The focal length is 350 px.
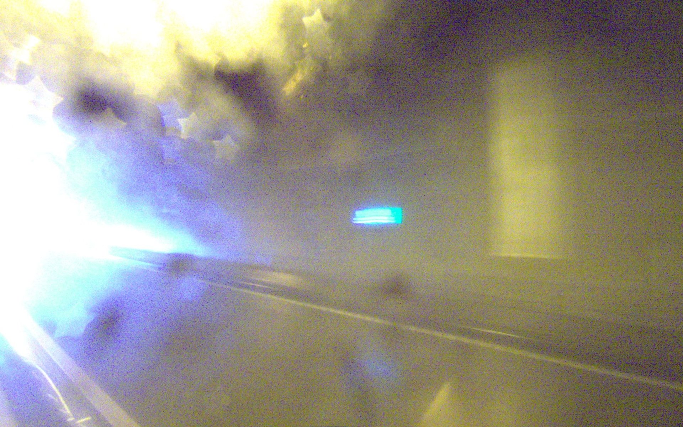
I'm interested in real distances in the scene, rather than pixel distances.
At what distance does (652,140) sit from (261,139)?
26.0ft

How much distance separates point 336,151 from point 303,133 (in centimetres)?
106

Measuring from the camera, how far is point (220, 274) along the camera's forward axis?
440 inches

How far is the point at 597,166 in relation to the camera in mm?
4901

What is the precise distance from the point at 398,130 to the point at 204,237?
800cm

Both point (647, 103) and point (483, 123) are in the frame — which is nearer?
point (647, 103)

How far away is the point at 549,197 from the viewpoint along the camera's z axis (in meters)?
5.26

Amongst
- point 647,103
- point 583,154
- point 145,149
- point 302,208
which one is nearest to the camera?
point 647,103

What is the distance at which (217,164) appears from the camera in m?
11.3

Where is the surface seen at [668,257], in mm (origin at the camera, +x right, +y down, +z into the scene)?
(4105, 538, 4379)

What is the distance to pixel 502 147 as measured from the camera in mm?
5679

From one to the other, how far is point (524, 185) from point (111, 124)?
13565mm

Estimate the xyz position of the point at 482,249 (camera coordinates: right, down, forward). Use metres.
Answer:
(2.40, 0.60, 5.83)

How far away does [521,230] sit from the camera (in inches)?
216

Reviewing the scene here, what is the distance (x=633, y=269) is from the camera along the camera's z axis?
458 cm

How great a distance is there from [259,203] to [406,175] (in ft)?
15.7

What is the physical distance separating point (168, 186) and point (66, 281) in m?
5.91

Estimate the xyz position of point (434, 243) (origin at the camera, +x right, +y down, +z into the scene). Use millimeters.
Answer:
(1778, 540, 6397)

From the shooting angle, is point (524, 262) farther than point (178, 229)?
No

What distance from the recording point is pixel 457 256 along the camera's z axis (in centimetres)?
611

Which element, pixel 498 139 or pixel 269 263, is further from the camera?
pixel 269 263

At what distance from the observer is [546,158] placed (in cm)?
527

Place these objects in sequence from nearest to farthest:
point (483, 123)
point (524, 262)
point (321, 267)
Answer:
point (524, 262)
point (483, 123)
point (321, 267)
